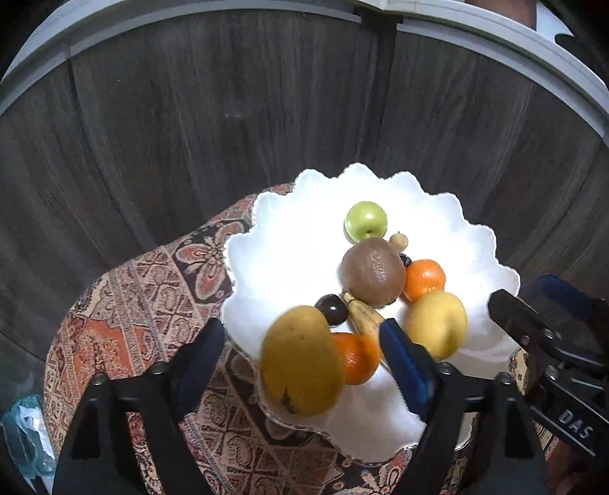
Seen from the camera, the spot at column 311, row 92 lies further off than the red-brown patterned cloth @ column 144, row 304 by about 0.081 meters.
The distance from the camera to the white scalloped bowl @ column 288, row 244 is 0.227 meters.
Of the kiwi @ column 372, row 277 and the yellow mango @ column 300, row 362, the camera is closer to the yellow mango.
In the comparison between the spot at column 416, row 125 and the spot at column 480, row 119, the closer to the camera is the spot at column 480, row 119.
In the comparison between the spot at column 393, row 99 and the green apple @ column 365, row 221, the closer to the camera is the green apple @ column 365, row 221.
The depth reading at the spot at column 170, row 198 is 0.277 meters.
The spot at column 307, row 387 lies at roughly 0.112 meters from the camera.
